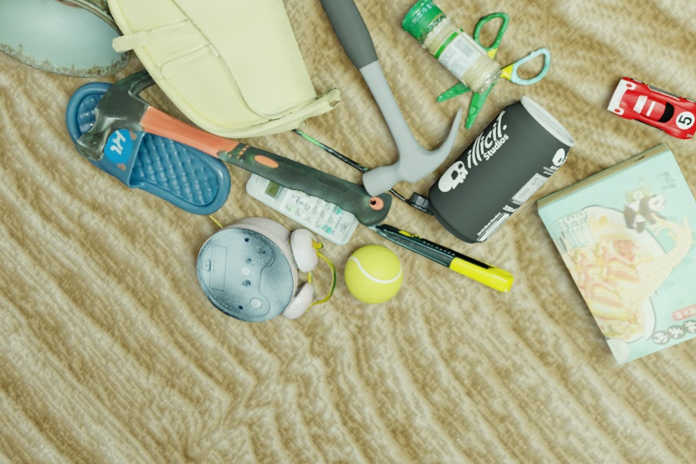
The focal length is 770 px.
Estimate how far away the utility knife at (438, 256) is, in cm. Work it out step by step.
Edge pixels: (372, 229), (512, 285)
Real size parallel to the image plane ~ 16.7 cm
Size in pixels = sqrt((512 - 372)**2 + (285 - 229)**2) = 151 px
Distance = focal length * real size / size in pixels = 770 * 16.7 / 151 = 85.2 cm
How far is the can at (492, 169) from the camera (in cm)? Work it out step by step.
Edge pixels: (553, 116), (444, 226)
Real size parallel to the image plane ~ 15.8 cm
Size in pixels = sqrt((553 - 444)**2 + (226 - 116)**2) = 155 px
Distance = focal length * real size / size in pixels = 770 * 15.8 / 155 = 78.5 cm
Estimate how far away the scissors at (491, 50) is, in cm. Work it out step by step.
Edge pixels: (508, 15), (436, 100)
Real size parallel to the image plane ~ 11.4 cm
Size in pixels = sqrt((508 - 436)**2 + (100 - 15)**2) = 111 px
Distance = focal length * real size / size in pixels = 770 * 11.4 / 111 = 79.1 cm
